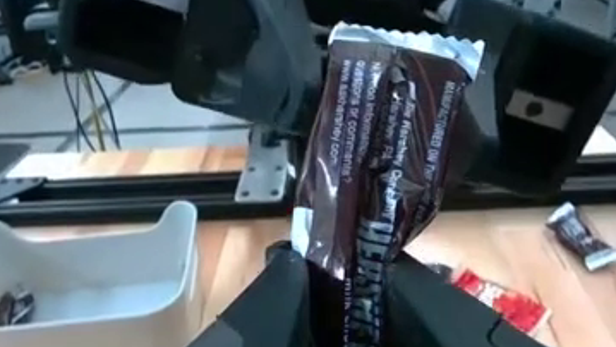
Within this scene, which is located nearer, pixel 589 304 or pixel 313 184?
pixel 313 184

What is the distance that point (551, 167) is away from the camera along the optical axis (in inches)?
7.84

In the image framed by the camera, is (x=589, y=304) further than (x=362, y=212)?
Yes

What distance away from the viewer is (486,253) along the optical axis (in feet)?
1.636

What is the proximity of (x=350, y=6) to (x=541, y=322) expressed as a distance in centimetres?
32.9

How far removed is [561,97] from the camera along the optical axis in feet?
0.614

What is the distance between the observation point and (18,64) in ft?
13.004

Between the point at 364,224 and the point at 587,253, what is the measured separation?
443 mm

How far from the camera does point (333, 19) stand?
186 millimetres

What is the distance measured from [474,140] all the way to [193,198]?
50.2 centimetres

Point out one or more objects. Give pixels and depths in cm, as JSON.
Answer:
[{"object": "dark brown candy wrapper", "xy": [371, 205], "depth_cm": 10.0}]

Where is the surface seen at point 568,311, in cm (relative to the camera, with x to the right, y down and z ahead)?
(20.0, 10.6, 43.0)

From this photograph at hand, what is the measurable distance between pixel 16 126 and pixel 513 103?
11.080 ft

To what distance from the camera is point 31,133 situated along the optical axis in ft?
9.806

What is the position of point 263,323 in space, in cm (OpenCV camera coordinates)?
(-0.6, 2.0, 7.3)

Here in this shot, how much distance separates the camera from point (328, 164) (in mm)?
101

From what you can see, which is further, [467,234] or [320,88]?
[467,234]

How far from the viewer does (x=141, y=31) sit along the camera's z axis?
178mm
